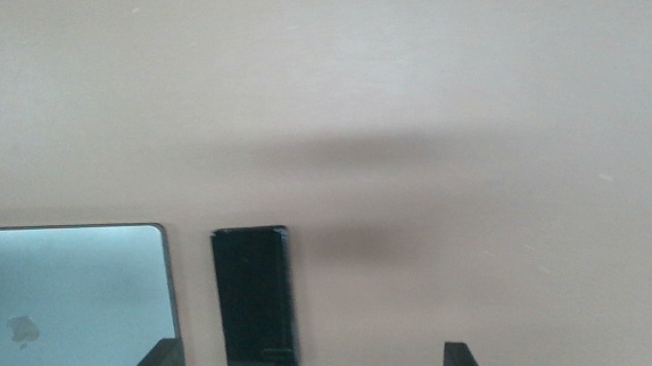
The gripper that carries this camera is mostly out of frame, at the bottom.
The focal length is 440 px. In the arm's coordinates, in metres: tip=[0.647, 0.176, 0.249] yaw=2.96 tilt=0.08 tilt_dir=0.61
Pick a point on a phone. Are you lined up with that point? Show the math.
Phone: pixel (249, 255)
Going straight down, the gripper lands at: (348, 209)
Error right in the picture ≈ -0.094 m
Error up in the picture ≈ -0.043 m
Picture right, in the arm's axes = (cos(yaw), sin(yaw)) = (cos(2.96), sin(2.96)) = (-0.984, 0.181)
Picture up, in the arm's axes = (-sin(yaw), cos(yaw)) = (-0.181, -0.984)
Move = error right · picture right + error up · picture up = -0.094 · (-0.984, 0.181) + (-0.043) · (-0.181, -0.984) = (0.100, 0.025) m
Target = tip + move = (0.647, 0.176) + (0.100, 0.025) = (0.747, 0.201) m
Distance to move = √(0.100² + 0.025²) = 0.103 m
Lined up (within 0.02 m)? 0.103 ≥ 0.02, so no
